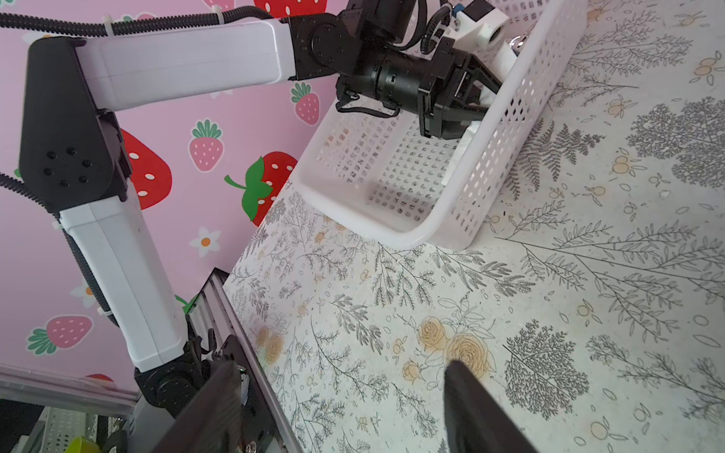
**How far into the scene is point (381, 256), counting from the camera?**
Maybe 438 millimetres.

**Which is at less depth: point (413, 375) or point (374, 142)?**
Point (413, 375) is closer.

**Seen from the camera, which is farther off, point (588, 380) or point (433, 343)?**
Point (433, 343).

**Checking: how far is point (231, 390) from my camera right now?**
About 88 millimetres.

